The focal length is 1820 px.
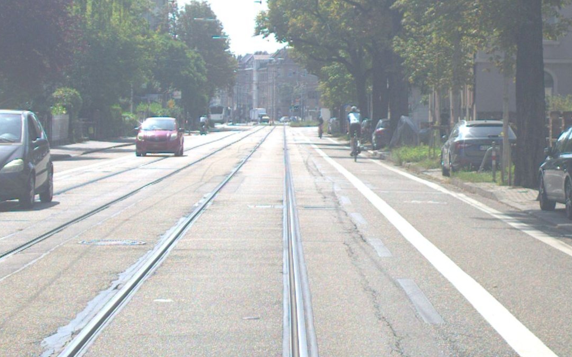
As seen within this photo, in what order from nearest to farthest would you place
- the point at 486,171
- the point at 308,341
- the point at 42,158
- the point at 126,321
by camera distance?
the point at 308,341
the point at 126,321
the point at 42,158
the point at 486,171

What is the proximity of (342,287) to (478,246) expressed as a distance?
19.3 feet

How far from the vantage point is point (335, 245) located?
21117 millimetres

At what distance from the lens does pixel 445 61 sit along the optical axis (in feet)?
198

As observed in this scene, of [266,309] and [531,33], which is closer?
[266,309]

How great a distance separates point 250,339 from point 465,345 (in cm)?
147

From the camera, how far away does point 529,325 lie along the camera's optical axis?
13630 mm

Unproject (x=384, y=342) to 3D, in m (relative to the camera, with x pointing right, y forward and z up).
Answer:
(0.67, 12.44, -1.11)

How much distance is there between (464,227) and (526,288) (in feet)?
28.5

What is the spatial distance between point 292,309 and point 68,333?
232 centimetres

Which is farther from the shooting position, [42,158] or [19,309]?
[42,158]

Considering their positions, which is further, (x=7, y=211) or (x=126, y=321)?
(x=7, y=211)

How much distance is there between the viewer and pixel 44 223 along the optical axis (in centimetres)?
2450

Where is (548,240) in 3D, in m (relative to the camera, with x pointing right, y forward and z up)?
(3.34, 23.16, -0.79)

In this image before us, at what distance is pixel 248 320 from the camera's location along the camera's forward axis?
13.6 metres

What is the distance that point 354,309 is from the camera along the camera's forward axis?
14431mm

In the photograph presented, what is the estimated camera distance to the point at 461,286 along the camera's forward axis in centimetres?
1676

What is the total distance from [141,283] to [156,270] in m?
1.16

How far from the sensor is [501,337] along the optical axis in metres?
13.1

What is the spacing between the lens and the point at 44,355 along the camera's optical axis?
11600mm

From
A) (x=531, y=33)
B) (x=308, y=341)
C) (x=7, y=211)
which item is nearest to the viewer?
(x=308, y=341)

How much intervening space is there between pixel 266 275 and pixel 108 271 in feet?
5.05

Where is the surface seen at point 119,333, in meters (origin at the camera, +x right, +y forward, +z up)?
(-1.16, 12.69, -1.07)
